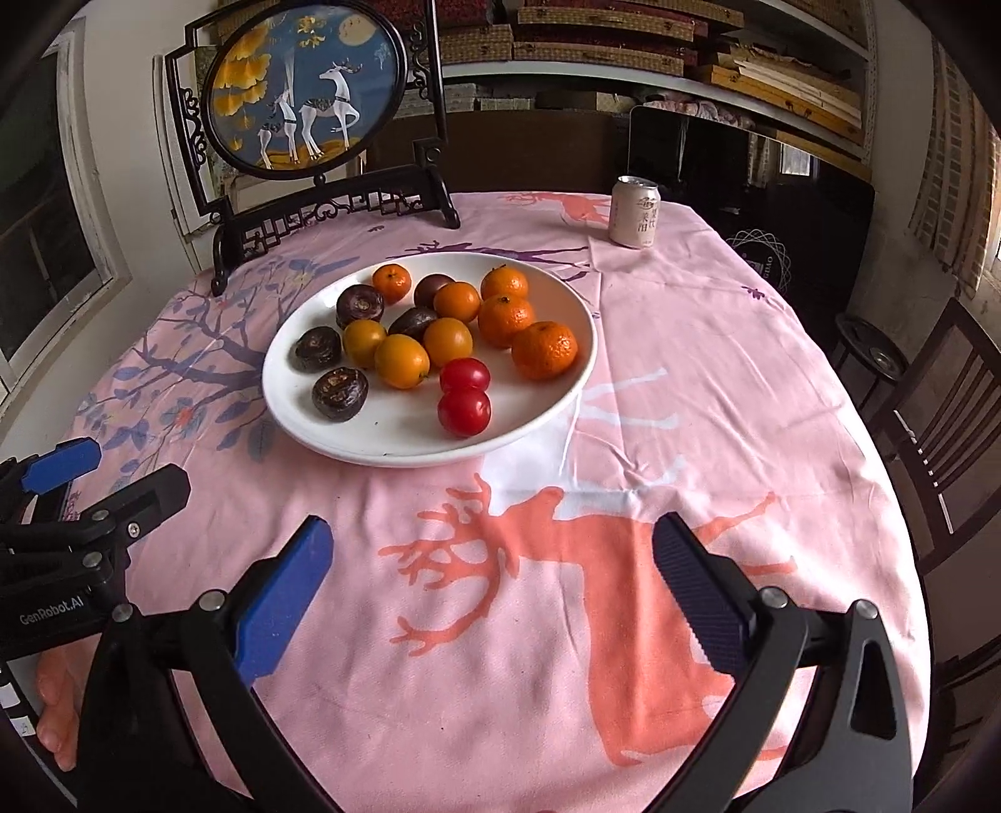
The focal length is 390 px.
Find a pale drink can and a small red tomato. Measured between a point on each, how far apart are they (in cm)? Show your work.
Pale drink can: pixel (634, 196), depth ≈ 40.8 cm
Small red tomato: pixel (463, 410), depth ≈ 22.8 cm
Offset in the image plane ≈ 33.0 cm
Depth offset = 40.8 - 22.8 = 18.0 cm
Straight-line distance = sqrt(offset in the image plane^2 + depth offset^2) = sqrt(33.0^2 + 18.0^2) = 37.6 cm
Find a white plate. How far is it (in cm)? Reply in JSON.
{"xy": [398, 430], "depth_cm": 24.8}
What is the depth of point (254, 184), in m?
1.074
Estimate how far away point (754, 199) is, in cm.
171.3
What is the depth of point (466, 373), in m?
0.249
